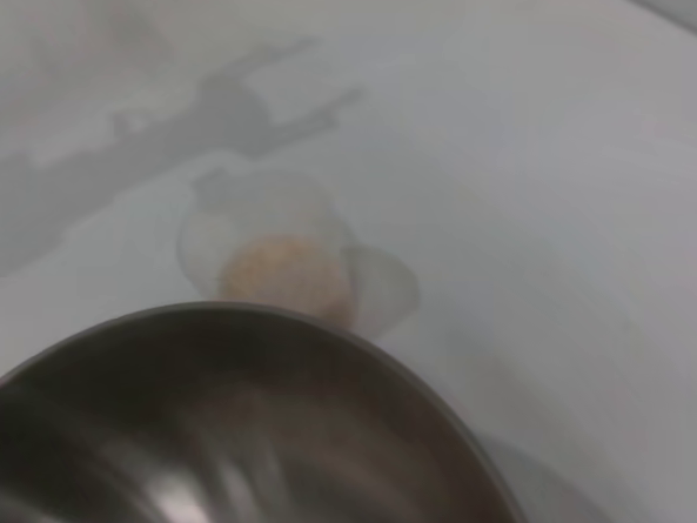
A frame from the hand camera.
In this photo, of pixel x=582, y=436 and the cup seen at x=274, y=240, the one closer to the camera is pixel x=582, y=436.
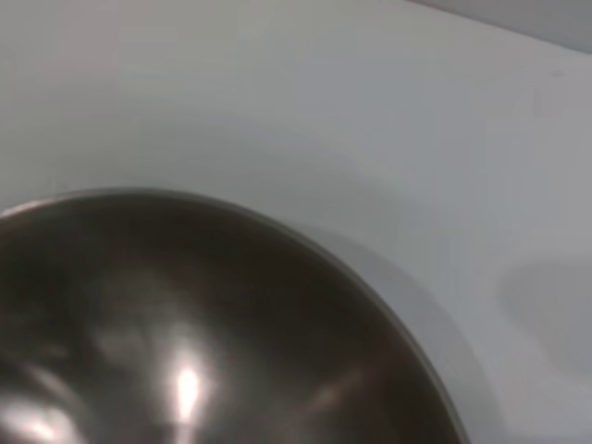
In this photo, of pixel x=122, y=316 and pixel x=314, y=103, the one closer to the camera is pixel x=122, y=316.
